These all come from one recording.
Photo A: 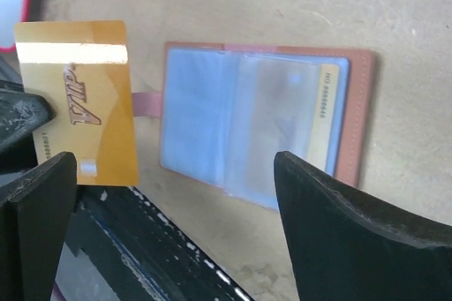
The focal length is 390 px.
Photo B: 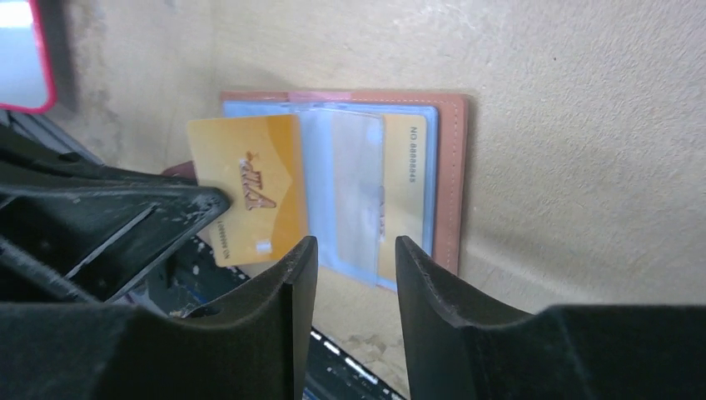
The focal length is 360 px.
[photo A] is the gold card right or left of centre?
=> left
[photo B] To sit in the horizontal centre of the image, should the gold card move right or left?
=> right
